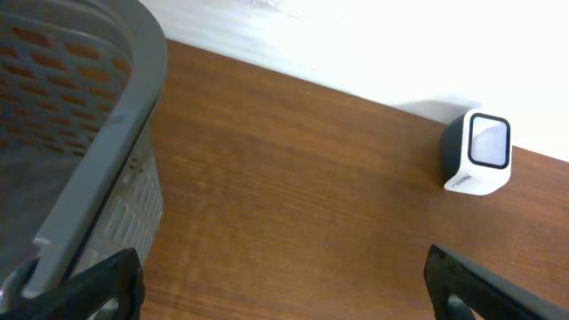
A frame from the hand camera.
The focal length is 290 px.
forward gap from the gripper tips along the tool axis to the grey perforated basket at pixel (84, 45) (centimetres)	16.3
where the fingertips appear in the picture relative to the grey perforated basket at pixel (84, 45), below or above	below
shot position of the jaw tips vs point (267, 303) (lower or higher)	higher
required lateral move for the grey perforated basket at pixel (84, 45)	left
